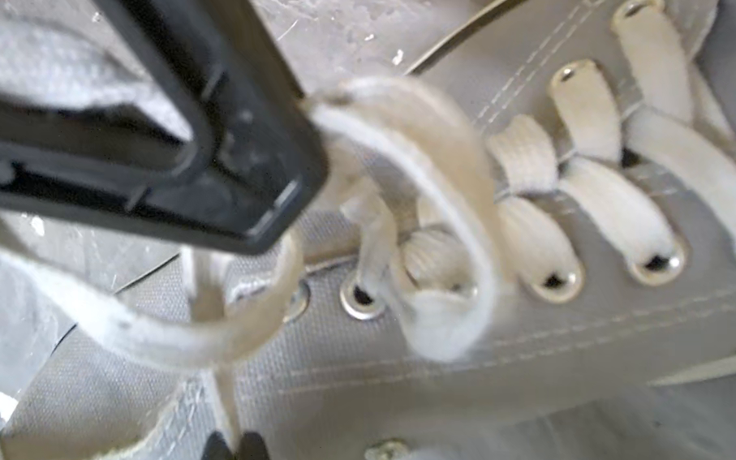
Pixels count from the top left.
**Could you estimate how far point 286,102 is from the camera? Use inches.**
About 2.4 in.

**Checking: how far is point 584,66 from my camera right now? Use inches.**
Roughly 5.0 in from the viewpoint.

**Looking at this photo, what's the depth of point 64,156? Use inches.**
The camera is 2.2 in from point 64,156.

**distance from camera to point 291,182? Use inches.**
Approximately 2.6 in.

